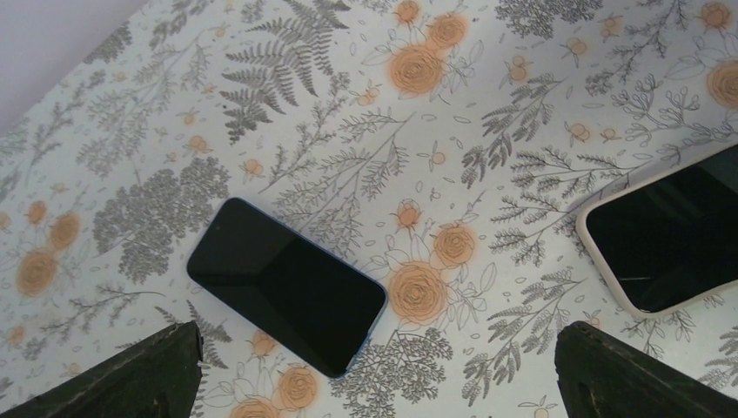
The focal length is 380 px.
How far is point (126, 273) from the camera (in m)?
0.30
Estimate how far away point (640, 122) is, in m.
0.26
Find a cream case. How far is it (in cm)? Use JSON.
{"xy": [670, 235], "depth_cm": 22.9}
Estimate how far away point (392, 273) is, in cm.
26.5
